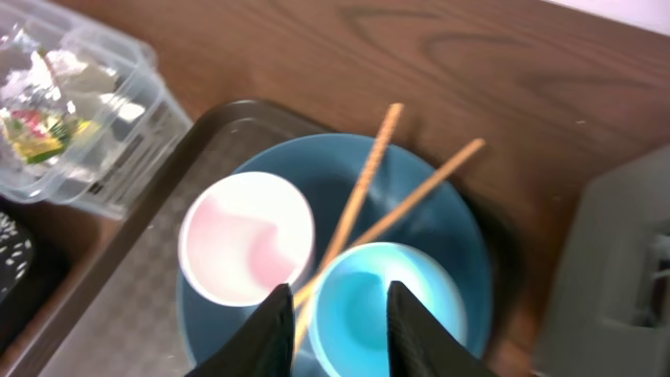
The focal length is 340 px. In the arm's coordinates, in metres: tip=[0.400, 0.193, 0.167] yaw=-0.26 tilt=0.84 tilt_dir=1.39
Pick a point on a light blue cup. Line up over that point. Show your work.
Light blue cup: pixel (351, 288)
Where the gripper would land: (353, 325)
Error right in the picture ≈ 0.000 m
Error up in the picture ≈ 0.025 m
Picture right, in the arm's axes = (cos(yaw), sin(yaw)) = (cos(-0.26), sin(-0.26)) = (0.966, -0.257)
Picture up, in the arm's axes = (-sin(yaw), cos(yaw)) = (0.257, 0.966)
Move = error right · picture right + error up · picture up = 0.000 · (0.966, -0.257) + 0.025 · (0.257, 0.966) = (0.006, 0.024) m
Goal = tip + move = (0.400, 0.193) + (0.006, 0.024) = (0.406, 0.217) m
Length of the move = √(0.006² + 0.024²) = 0.025 m
Lined up before moving (within 0.02 m)? 0.025 ≥ 0.02, so no
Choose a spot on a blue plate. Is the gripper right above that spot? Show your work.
Blue plate: pixel (305, 157)
Where the gripper would land: (353, 325)
Error right in the picture ≈ -0.033 m
Error up in the picture ≈ 0.121 m
Picture right, in the arm's axes = (cos(yaw), sin(yaw)) = (cos(-0.26), sin(-0.26)) = (0.966, -0.257)
Picture up, in the arm's axes = (-sin(yaw), cos(yaw)) = (0.257, 0.966)
Move = error right · picture right + error up · picture up = -0.033 · (0.966, -0.257) + 0.121 · (0.257, 0.966) = (-0.001, 0.125) m
Goal = tip + move = (0.400, 0.193) + (-0.001, 0.125) = (0.399, 0.318) m
Length of the move = √((-0.001)² + 0.125²) = 0.125 m
Lined up (within 0.02 m)? 0.125 ≥ 0.02, so no
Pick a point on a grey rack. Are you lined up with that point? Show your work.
Grey rack: pixel (618, 263)
Where the gripper would land: (353, 325)
Error right in the picture ≈ 0.160 m
Error up in the picture ≈ 0.033 m
Picture right, in the arm's axes = (cos(yaw), sin(yaw)) = (cos(-0.26), sin(-0.26)) = (0.966, -0.257)
Picture up, in the arm's axes = (-sin(yaw), cos(yaw)) = (0.257, 0.966)
Move = error right · picture right + error up · picture up = 0.160 · (0.966, -0.257) + 0.033 · (0.257, 0.966) = (0.163, -0.009) m
Goal = tip + move = (0.400, 0.193) + (0.163, -0.009) = (0.563, 0.184) m
Length of the move = √(0.163² + (-0.009)²) = 0.163 m
Lined up (within 0.02 m)? 0.163 ≥ 0.02, so no
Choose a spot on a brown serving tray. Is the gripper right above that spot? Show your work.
Brown serving tray: pixel (158, 199)
Where the gripper would land: (353, 325)
Error right in the picture ≈ -0.169 m
Error up in the picture ≈ 0.103 m
Picture right, in the arm's axes = (cos(yaw), sin(yaw)) = (cos(-0.26), sin(-0.26)) = (0.966, -0.257)
Picture up, in the arm's axes = (-sin(yaw), cos(yaw)) = (0.257, 0.966)
Move = error right · picture right + error up · picture up = -0.169 · (0.966, -0.257) + 0.103 · (0.257, 0.966) = (-0.137, 0.143) m
Goal = tip + move = (0.400, 0.193) + (-0.137, 0.143) = (0.263, 0.336) m
Length of the move = √((-0.137)² + 0.143²) = 0.198 m
Lined up (within 0.02 m)? 0.198 ≥ 0.02, so no
